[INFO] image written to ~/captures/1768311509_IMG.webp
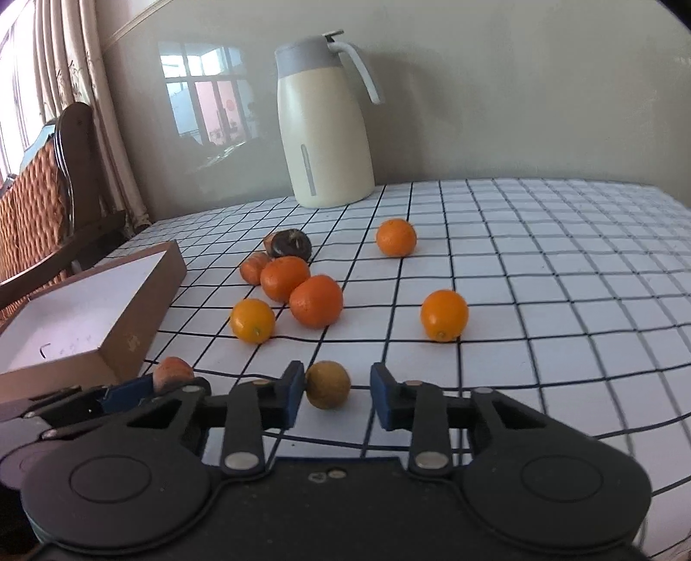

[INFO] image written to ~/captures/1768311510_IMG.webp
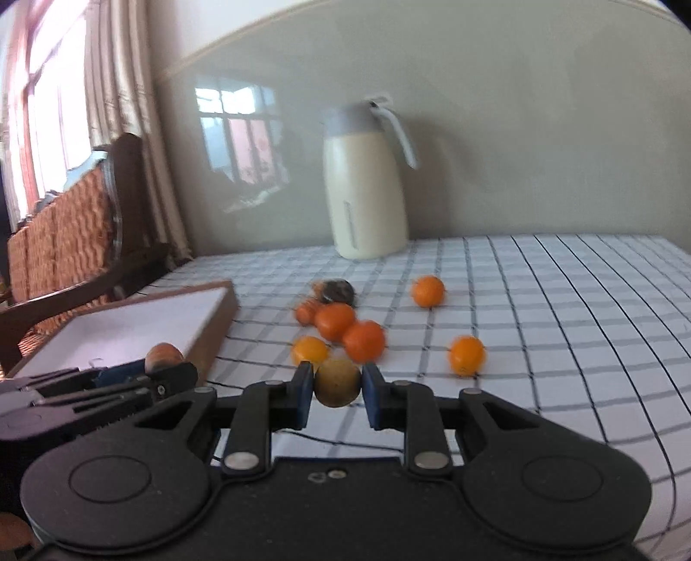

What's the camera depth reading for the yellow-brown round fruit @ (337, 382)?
120 mm
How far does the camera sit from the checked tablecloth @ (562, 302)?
304 mm
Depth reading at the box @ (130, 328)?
434 mm
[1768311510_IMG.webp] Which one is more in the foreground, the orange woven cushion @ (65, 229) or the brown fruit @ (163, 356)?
The brown fruit
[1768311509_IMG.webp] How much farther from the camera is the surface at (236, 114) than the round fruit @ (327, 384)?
393 mm
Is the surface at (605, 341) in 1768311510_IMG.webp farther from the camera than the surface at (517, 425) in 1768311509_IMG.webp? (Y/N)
Y
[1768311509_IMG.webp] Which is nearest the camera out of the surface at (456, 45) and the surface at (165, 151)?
The surface at (456, 45)
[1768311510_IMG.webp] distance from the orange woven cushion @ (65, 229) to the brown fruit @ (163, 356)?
1006 mm
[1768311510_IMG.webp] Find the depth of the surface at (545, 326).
275 mm
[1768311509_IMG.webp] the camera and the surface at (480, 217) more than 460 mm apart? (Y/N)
N
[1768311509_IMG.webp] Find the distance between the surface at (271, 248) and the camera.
349 mm
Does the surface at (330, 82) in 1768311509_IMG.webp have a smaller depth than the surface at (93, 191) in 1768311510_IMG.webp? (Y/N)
Y
